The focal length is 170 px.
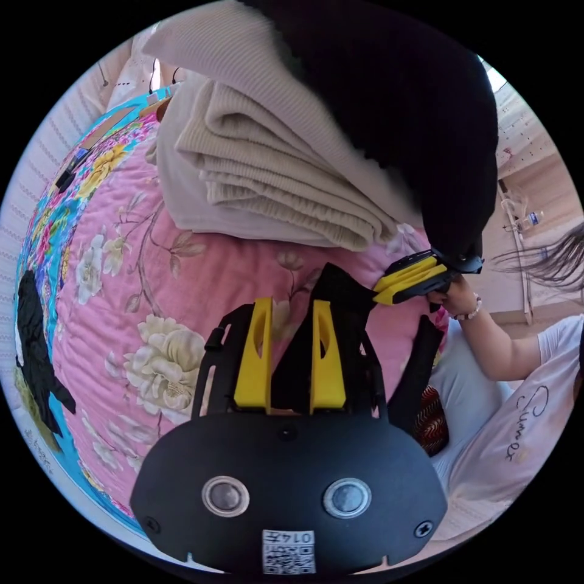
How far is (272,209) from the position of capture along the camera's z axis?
181mm

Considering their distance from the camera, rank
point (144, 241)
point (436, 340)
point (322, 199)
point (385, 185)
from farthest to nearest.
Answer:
point (436, 340), point (144, 241), point (322, 199), point (385, 185)

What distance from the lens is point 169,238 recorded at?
0.853 ft

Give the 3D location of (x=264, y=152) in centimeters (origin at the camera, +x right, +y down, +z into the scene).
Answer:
(-2.2, -10.8, 9.8)

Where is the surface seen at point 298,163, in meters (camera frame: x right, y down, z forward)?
(0.004, -0.106, 0.111)

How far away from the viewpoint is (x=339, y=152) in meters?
0.09

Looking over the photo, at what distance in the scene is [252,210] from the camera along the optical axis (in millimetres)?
183

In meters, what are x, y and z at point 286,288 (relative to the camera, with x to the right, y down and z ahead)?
(-0.011, -0.016, 0.283)

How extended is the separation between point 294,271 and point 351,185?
0.557 feet

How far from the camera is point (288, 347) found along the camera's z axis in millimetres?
272

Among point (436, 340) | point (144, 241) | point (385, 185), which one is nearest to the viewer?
point (385, 185)

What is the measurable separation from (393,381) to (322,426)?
0.35 meters

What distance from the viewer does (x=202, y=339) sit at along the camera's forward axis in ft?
0.85

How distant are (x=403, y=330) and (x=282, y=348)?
254 millimetres

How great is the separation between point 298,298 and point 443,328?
1.412ft

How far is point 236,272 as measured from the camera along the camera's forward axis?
27.9 cm

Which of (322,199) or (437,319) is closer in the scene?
(322,199)

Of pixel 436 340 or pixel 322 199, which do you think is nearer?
pixel 322 199

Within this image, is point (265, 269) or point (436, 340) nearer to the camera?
point (265, 269)

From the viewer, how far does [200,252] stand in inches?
10.70

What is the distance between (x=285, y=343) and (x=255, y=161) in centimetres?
24.5

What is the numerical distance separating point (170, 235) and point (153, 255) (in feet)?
0.16

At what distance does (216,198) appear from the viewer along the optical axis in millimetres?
150
